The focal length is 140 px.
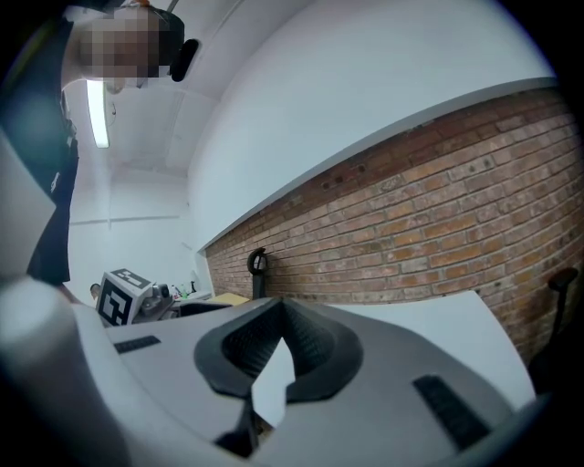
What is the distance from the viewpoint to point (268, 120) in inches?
27.12

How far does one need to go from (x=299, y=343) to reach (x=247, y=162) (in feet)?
3.229

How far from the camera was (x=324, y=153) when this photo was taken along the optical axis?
0.510 m

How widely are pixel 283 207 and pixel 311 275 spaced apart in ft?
1.492

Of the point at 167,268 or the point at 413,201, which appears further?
the point at 167,268

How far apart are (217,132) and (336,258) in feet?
5.444

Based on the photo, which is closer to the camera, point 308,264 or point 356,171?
point 356,171

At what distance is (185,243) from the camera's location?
1936 millimetres

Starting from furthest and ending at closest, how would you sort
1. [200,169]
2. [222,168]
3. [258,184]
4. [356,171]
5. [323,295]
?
[200,169] → [222,168] → [258,184] → [323,295] → [356,171]

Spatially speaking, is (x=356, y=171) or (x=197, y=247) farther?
(x=197, y=247)

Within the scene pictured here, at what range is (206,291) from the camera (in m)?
1.801

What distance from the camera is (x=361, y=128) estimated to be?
399 millimetres

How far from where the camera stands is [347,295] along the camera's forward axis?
63.0cm

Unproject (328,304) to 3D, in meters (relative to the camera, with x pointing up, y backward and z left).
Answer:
(-0.401, -0.702, -0.209)

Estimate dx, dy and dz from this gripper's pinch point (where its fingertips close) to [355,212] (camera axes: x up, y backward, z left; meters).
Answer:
(0.144, -0.481, -0.302)

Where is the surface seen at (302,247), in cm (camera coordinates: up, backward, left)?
(-9.1, -79.7, -7.1)

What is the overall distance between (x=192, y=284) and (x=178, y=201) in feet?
4.724

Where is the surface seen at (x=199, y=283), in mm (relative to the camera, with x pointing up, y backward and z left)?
(-808, -1876, 1434)

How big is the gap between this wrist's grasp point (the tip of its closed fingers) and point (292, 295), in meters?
0.853

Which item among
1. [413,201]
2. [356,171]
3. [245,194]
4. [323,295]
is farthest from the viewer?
[245,194]

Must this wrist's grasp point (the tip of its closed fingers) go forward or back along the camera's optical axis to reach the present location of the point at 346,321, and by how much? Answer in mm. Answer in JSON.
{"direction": "back", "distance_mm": 39}

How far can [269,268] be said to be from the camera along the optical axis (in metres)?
1.004

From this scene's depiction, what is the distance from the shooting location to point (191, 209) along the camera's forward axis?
200.9 centimetres

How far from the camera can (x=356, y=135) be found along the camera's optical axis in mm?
418

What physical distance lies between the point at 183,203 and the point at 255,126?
2.109m

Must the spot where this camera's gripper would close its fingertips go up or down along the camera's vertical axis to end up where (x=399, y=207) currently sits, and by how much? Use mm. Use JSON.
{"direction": "up", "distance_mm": 152}

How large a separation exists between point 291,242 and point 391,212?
561 millimetres
